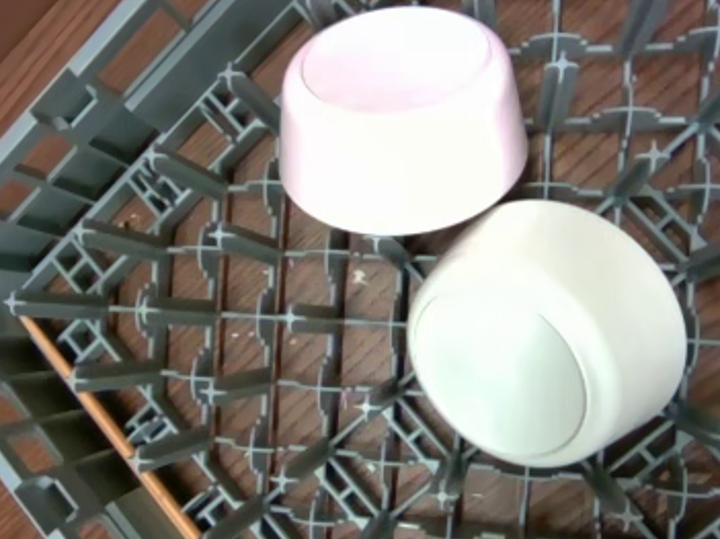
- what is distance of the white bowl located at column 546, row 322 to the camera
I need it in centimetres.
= 24.8
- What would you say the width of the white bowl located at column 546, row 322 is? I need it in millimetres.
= 108
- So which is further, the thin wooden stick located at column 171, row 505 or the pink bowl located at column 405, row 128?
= thin wooden stick
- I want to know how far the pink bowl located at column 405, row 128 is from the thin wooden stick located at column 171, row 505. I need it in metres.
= 0.254
